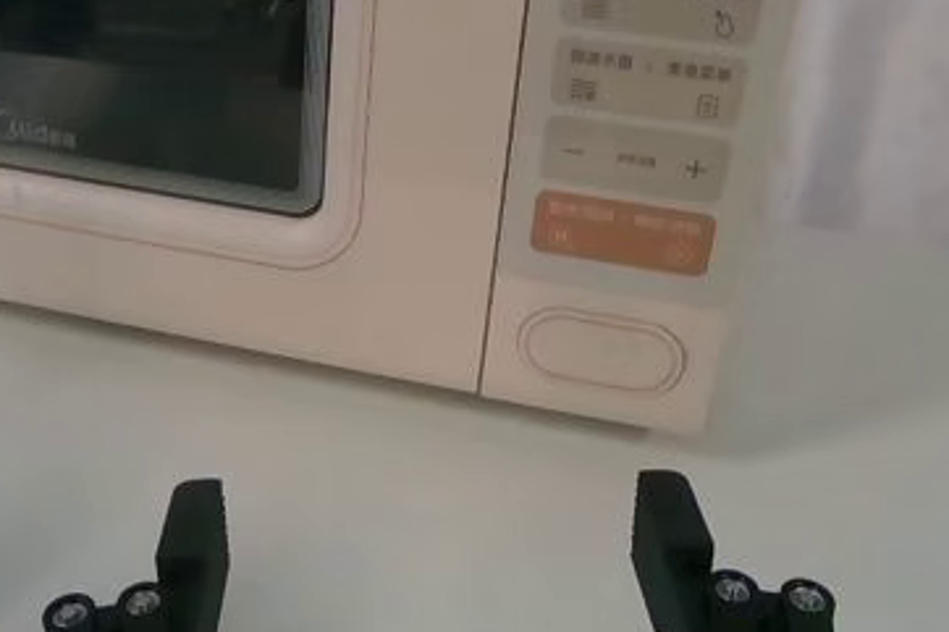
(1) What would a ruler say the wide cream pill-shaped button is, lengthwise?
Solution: It measures roughly 5.7 centimeters.
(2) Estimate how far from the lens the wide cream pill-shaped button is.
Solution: About 35.8 centimeters from the camera.
